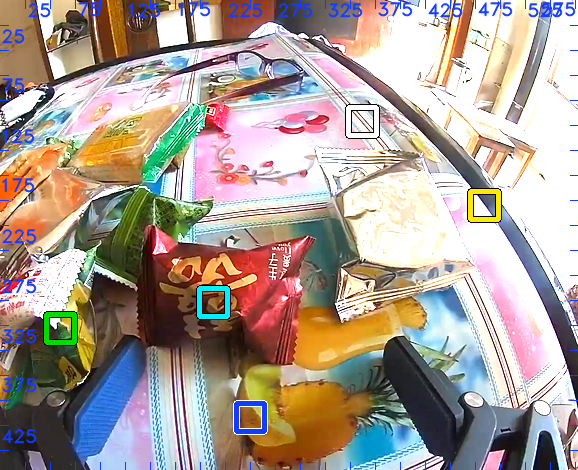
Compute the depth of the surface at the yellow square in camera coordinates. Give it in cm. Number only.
18.0
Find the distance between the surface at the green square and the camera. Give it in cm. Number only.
7.0
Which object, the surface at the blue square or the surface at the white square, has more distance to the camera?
surface at the white square
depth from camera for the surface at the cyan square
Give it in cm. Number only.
9.1
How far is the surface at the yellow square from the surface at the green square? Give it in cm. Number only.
25.8
